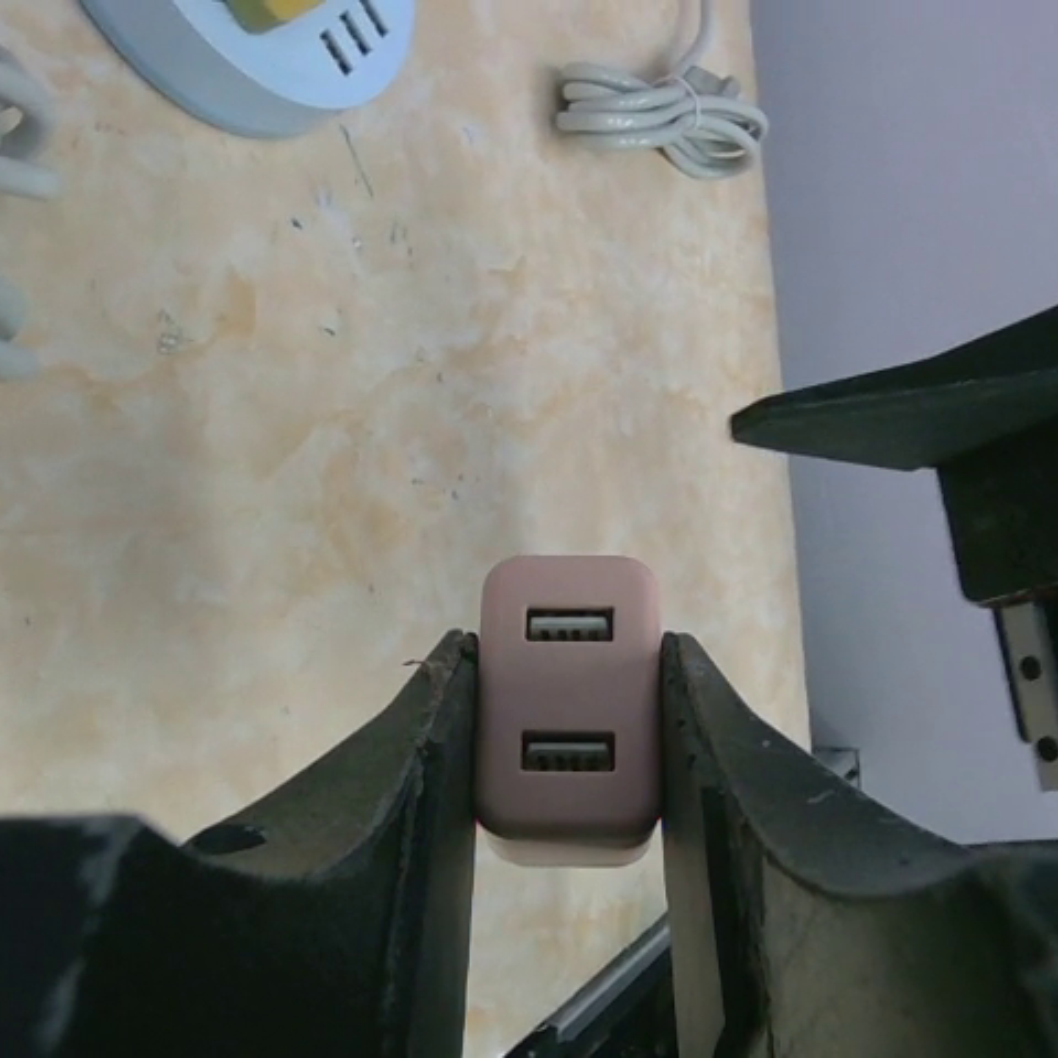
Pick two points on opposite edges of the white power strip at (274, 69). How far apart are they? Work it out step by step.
Real span ≈ 7.8 cm
Edge pixels: (135, 69), (400, 69)
Span in the image = 400 - 135 = 265 px
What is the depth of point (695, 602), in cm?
51.3
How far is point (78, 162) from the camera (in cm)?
23.9
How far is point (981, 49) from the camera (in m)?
0.613
